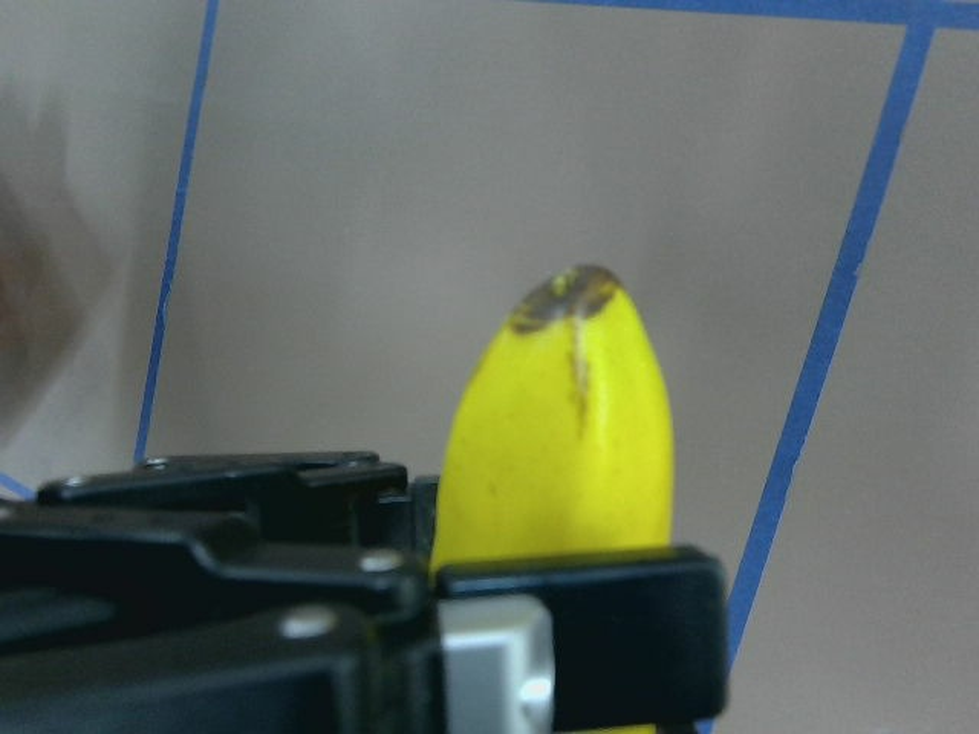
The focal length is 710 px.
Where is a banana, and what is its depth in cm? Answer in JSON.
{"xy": [559, 451], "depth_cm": 10.7}
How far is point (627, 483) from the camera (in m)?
0.107
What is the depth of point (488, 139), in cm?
36.6
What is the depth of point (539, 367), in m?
0.110
